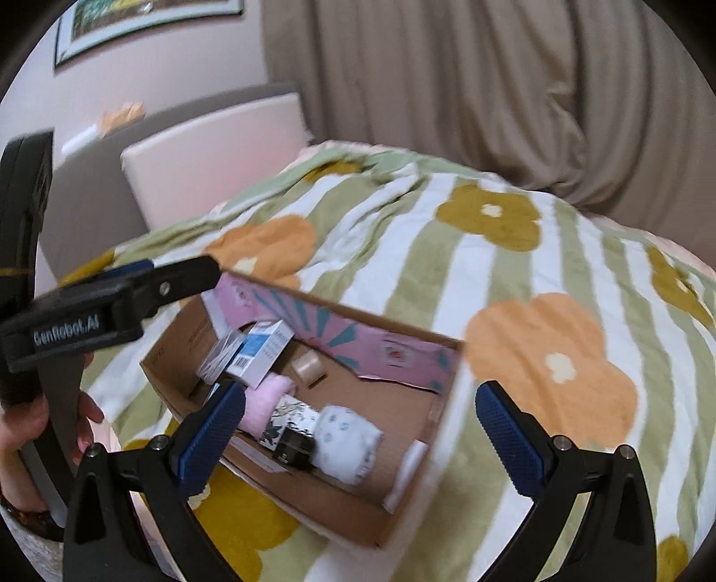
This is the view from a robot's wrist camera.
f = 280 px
Give an estimate of the distance between the spot at (x=544, y=449) and the spot at (x=526, y=265). Measure in millimetres. Digits only.
441

Identify whichever of the spot at (x=370, y=445) and the spot at (x=526, y=265) lies farther from the camera.
spot at (x=526, y=265)

distance camera the spot at (x=544, y=449)
Measure in millimetres. Digits only.
60

What's the depth to the spot at (x=311, y=206) in millimetres? Digits only.
518

how far away is the spot at (x=388, y=386) from the camera in this shot
Measure in millimetres. Digits only.
292

How far does the spot at (x=370, y=445) sit from the spot at (x=251, y=448) in millimetres? Digits only.
112

How much distance separates the camera from the spot at (x=341, y=420) in millimetres? Digits only.
237

